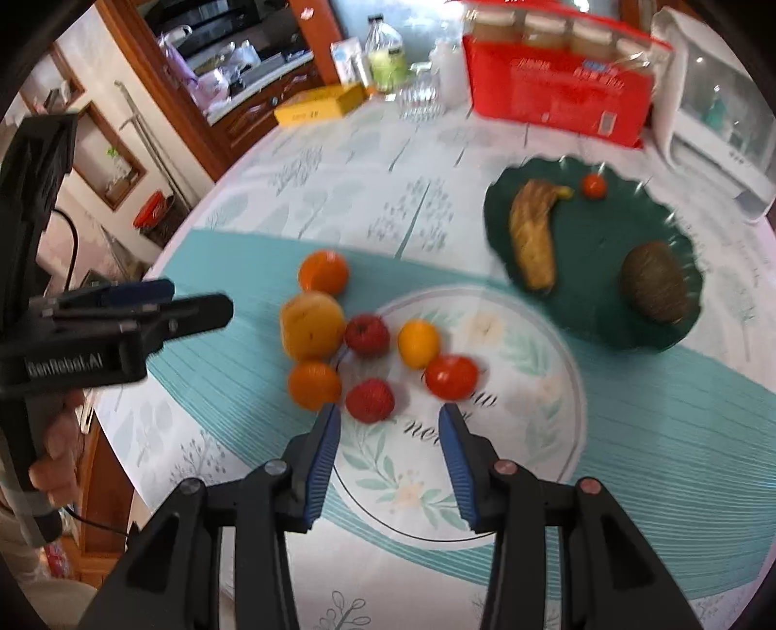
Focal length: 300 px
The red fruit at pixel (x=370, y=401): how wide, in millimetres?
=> about 32 mm
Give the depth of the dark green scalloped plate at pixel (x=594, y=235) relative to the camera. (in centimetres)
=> about 22 cm
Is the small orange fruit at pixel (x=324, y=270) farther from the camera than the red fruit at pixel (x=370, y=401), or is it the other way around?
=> the small orange fruit
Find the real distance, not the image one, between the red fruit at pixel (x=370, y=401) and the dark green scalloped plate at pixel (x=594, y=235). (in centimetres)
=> about 25 cm
